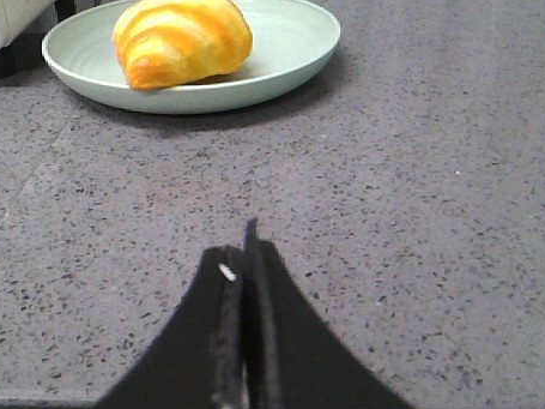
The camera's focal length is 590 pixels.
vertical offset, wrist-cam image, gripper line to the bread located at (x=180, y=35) 0.7 centimeters up
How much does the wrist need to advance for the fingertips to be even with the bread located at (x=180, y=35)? 21.4 centimeters
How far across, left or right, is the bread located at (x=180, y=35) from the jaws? 3.1 centimeters left
